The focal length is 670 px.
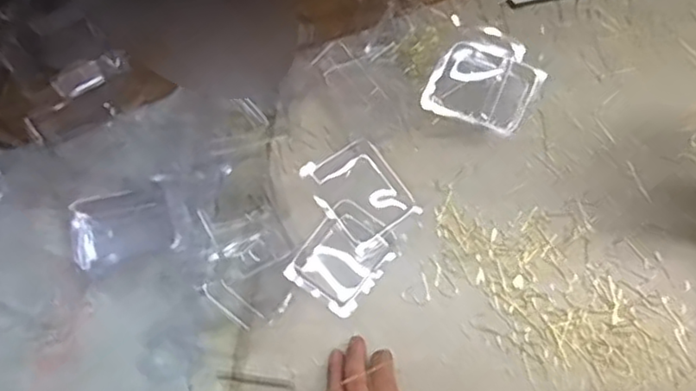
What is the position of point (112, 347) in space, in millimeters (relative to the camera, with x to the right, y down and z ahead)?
(-196, 127, 560)

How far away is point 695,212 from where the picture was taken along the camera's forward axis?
1.935 ft

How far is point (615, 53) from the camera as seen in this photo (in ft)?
2.122

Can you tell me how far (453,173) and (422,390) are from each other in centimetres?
19.4

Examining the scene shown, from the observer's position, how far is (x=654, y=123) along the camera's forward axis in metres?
0.616

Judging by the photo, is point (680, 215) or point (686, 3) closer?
point (680, 215)

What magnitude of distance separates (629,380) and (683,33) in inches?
13.46

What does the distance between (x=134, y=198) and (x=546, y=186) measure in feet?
1.200

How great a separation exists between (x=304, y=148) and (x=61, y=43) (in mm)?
229

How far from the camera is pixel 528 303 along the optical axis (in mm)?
569

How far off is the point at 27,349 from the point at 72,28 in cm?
27.6

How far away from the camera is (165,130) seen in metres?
0.619

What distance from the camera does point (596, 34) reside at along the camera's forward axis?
0.655 metres

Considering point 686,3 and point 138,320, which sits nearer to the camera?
point 138,320

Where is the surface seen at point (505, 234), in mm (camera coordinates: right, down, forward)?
(139, 34, 590)

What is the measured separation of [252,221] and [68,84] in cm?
20.0

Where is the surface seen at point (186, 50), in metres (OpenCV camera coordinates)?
(-0.153, -0.137, 0.633)

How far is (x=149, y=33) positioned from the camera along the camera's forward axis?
0.624m

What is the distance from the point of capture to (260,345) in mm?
563

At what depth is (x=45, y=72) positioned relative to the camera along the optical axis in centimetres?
57.4
